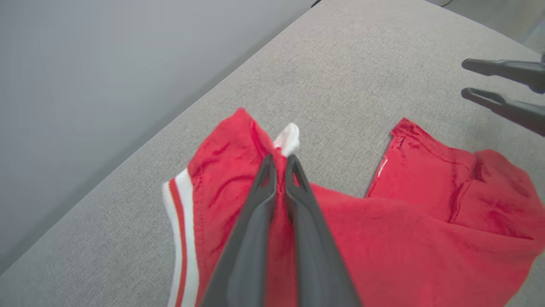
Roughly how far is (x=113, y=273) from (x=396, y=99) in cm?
38.1

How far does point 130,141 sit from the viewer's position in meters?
0.46

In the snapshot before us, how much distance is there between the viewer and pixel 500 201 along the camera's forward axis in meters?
0.20

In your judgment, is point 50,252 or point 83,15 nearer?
point 50,252

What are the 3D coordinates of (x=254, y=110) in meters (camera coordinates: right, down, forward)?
(-0.023, -0.049, 0.281)

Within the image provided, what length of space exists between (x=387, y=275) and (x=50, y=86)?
0.48 metres

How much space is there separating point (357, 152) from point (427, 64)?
0.21 metres

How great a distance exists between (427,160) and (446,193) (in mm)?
40

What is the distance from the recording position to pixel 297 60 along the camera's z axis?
33.1 cm

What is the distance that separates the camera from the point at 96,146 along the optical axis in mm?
405

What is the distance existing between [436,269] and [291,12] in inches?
24.68

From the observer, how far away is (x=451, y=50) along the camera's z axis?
0.34 m

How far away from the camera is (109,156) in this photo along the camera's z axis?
44.0 cm

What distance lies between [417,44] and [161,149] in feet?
1.40

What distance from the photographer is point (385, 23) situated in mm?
372

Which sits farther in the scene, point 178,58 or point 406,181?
point 178,58

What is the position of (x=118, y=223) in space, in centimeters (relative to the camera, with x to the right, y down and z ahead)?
(-16.3, 8.2, 21.5)

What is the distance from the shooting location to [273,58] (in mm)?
341

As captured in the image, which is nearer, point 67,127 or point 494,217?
point 494,217

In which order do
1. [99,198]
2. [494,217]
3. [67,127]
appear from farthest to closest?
1. [67,127]
2. [99,198]
3. [494,217]

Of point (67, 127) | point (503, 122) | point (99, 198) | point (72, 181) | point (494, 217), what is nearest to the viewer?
point (494, 217)

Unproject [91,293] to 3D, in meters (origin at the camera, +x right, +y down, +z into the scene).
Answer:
(-0.168, 0.136, 0.182)

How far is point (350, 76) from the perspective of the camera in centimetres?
30.3
